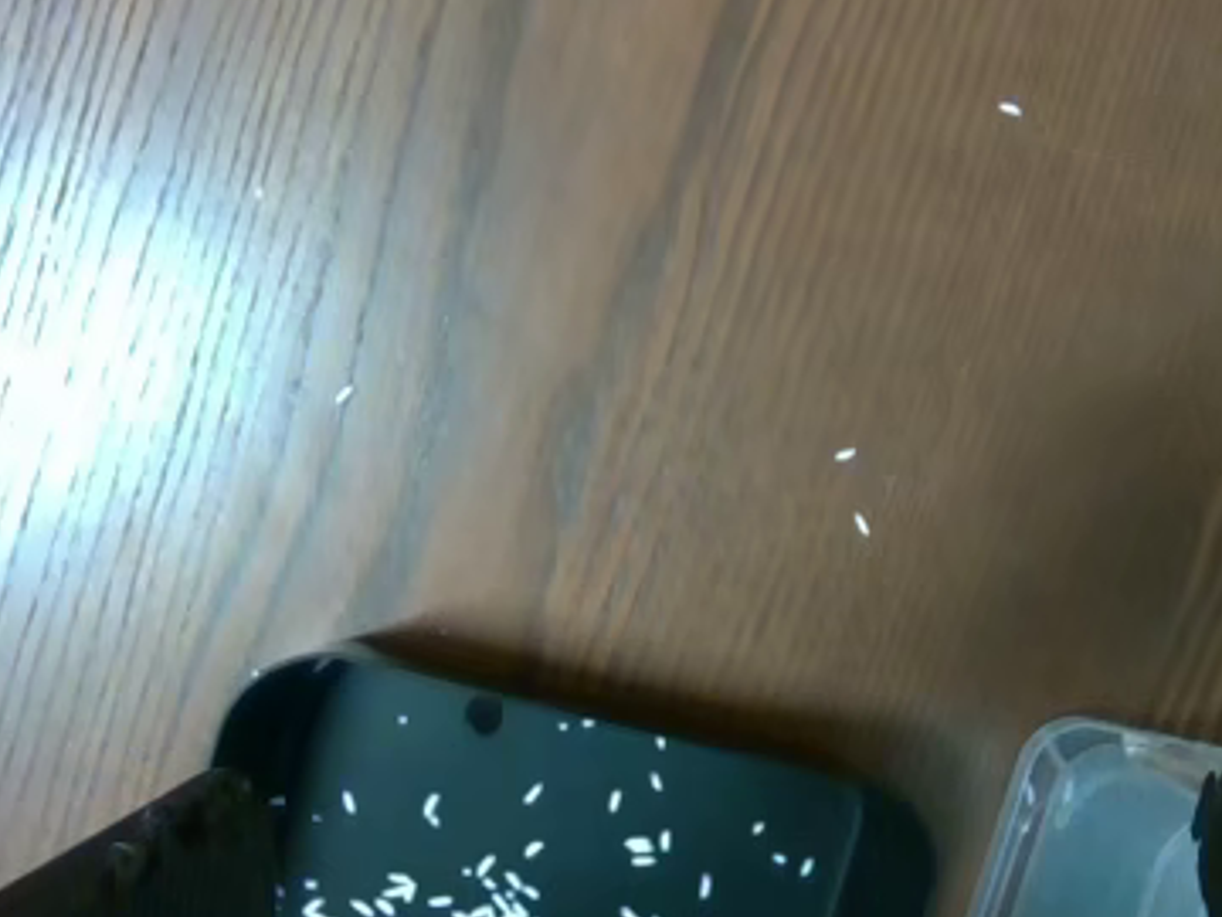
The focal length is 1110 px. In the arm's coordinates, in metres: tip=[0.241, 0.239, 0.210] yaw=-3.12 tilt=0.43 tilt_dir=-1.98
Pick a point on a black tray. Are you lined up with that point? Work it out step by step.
Black tray: at (551, 840)
Spot straight below the gripper: (576, 505)
Gap right in the image ≈ -0.007 m
Gap up in the image ≈ -0.095 m
Image right, in the arm's axes = (cos(yaw), sin(yaw)) = (cos(-3.12), sin(-3.12)) = (-1.000, -0.022)
Image up, in the arm's axes = (-sin(yaw), cos(yaw)) = (0.022, -1.000)
Move = gap right * image right + gap up * image up = -0.007 * (-1.000, -0.022) + (-0.095) * (0.022, -1.000) = (0.005, 0.095) m
Target = tip + move = (0.241, 0.239) + (0.005, 0.095) = (0.246, 0.334) m
Distance to move = sqrt(0.005^2 + 0.095^2) = 0.095 m
Lined up (within 0.02 m)? 0.095 >= 0.02, so no
